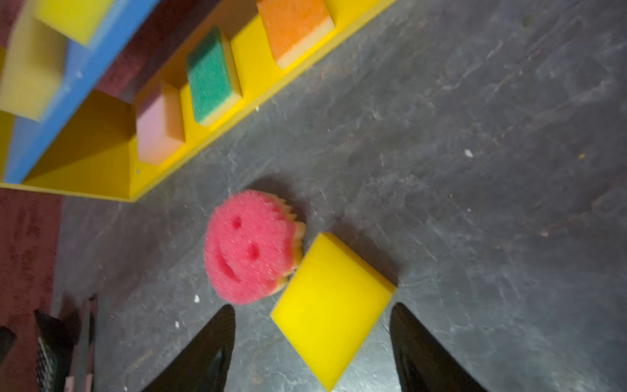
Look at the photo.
**Based on the image, should the gripper go right or left to steer clear of the yellow sponge located at [336, 297]?**
Left.

**Suppose the round red smiley sponge located at [253, 245] doesn't move. Would the gripper need to move left to come in line with it? Reply YES or NO.**
YES.

**If the yellow sponge located at [336, 297] were slid to the orange sponge located at [297, 21], which way would it move in the image, down or up?**
Up.

**Looking through the camera, how would the round red smiley sponge located at [253, 245] have to move, left/right, up/down and forward/back, to end up at the orange sponge located at [297, 21]?**
4.0 cm right / 21.5 cm up / 2.5 cm forward.

